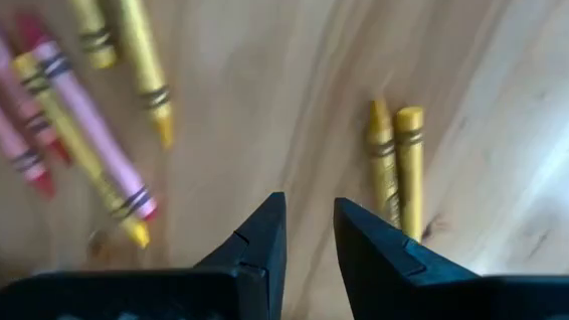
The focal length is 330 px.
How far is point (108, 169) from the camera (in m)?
0.14
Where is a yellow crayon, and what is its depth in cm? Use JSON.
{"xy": [32, 76], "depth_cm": 11.8}
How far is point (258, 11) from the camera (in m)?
0.12
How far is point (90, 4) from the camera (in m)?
0.11
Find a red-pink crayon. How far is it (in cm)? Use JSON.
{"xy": [23, 156], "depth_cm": 13.4}
